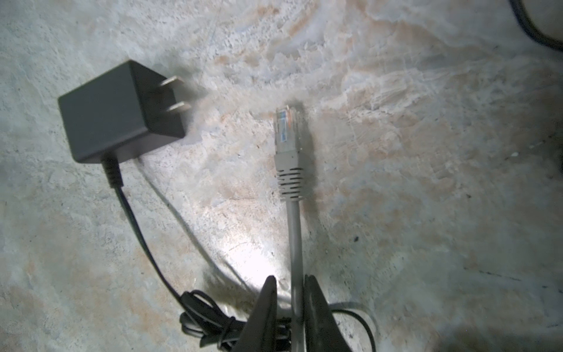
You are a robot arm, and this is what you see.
Quick sanity check: the spot at (x=152, y=209) more than 30 cm out from the camera? Answer yes or no.
No

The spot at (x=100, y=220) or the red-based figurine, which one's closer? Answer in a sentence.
This image doesn't seem to have a red-based figurine in it.

Where in the image do you see a boxy black wall adapter, and how far from the camera (in cm)?
(x=119, y=119), 10 cm

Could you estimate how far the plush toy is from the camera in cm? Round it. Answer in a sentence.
This photo doesn't show any plush toy.

